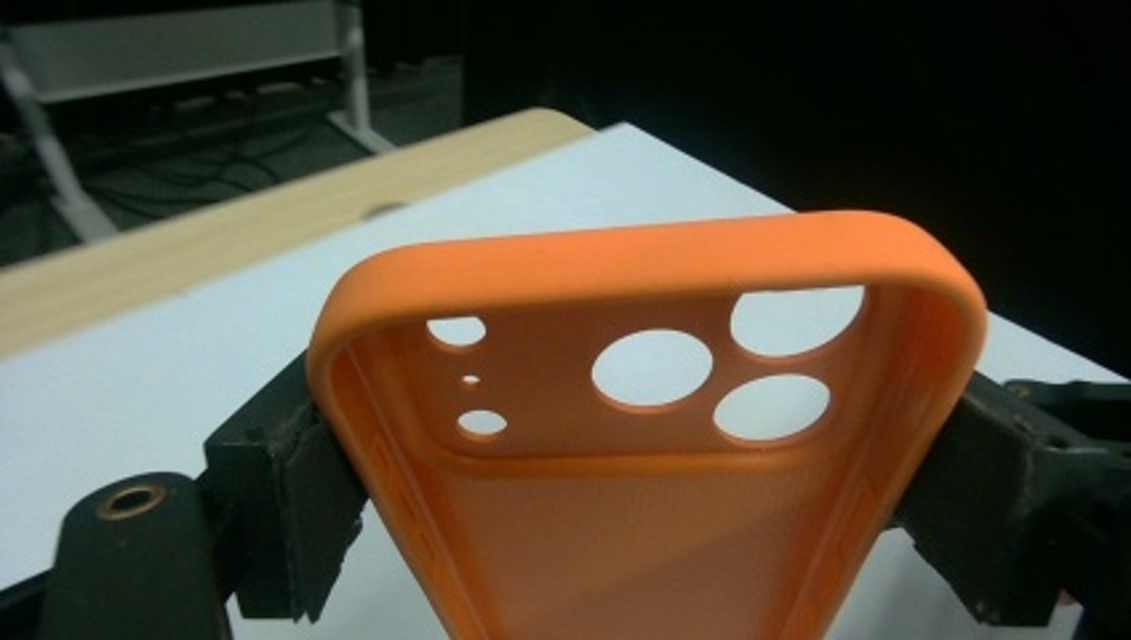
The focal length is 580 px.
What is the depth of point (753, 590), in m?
0.109
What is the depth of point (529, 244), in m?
0.064
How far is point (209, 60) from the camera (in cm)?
142.7
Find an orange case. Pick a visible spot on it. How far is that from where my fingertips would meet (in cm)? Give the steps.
Where the fingertips would meet: at (615, 358), depth ≈ 11.4 cm
Orange case: at (601, 524), depth ≈ 9.4 cm
Ahead = object depth - fingertip depth = 9.4 - 11.4 = -2.0 cm
Right of the fingertips ≈ -0.4 cm
Down from the fingertips ≈ 2.6 cm
Straight-line distance = sqrt(ahead^2 + right^2 + down^2) = sqrt((-2.0)^2 + (-0.4)^2 + 2.6^2) = 3.3 cm
